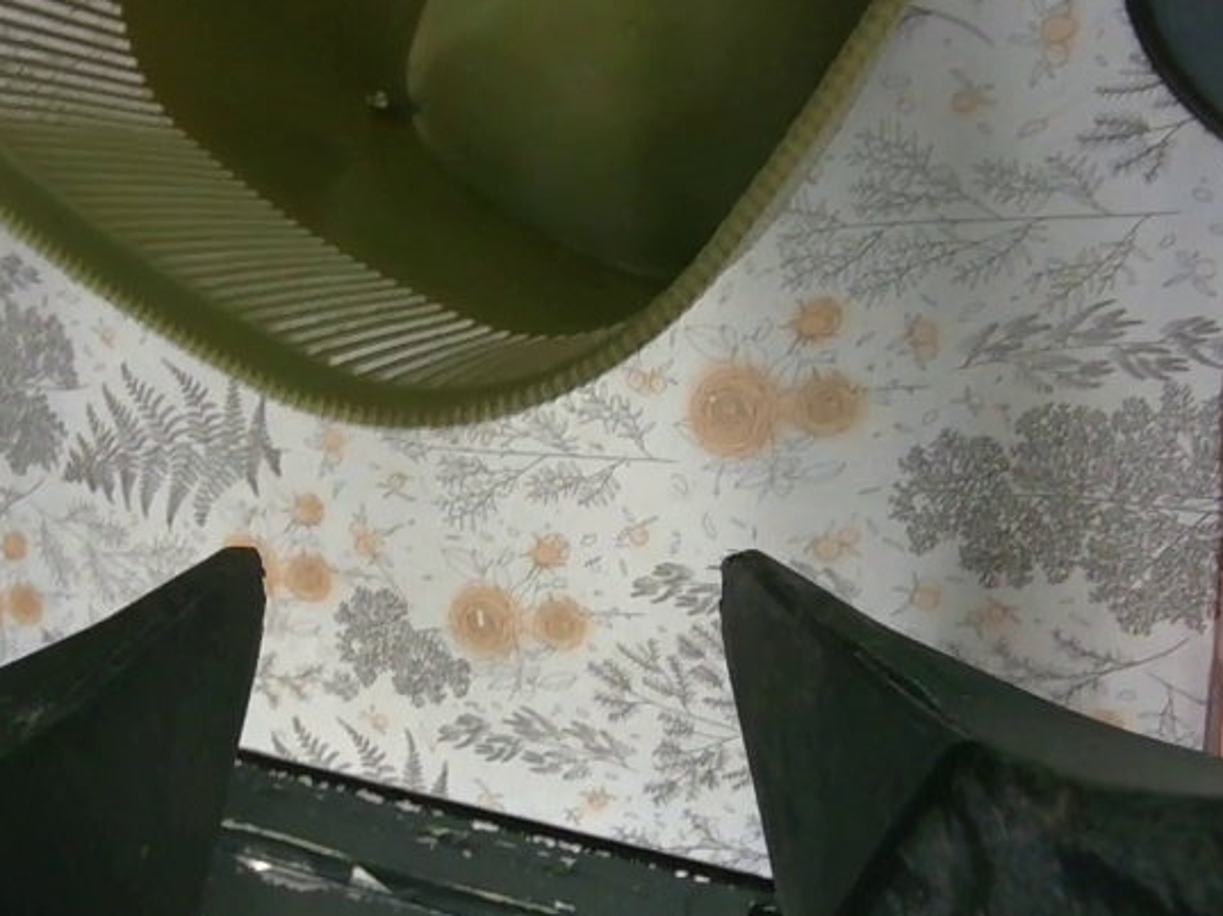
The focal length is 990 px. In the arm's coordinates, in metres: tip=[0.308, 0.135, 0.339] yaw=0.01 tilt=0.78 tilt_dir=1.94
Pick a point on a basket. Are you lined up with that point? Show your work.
Basket: pixel (133, 58)
Spot straight below the gripper: (736, 386)
Gap right in the picture ≈ -0.157 m
Gap up in the picture ≈ 0.114 m
Picture right, in the arm's axes = (cos(yaw), sin(yaw)) = (cos(0.01), sin(0.01)) = (1.000, 0.010)
Picture up, in the arm's axes = (-sin(yaw), cos(yaw)) = (-0.010, 1.000)
Move = gap right × picture right + gap up × picture up = -0.157 × (1.000, 0.010) + 0.114 × (-0.010, 1.000) = (-0.158, 0.112) m
New position = tip + move = (0.308, 0.135) + (-0.158, 0.112) = (0.150, 0.247) m
Length of the move = √((-0.158)² + 0.112²) = 0.194 m
Lined up (within 0.02 m)? 0.194 ≥ 0.02, so no
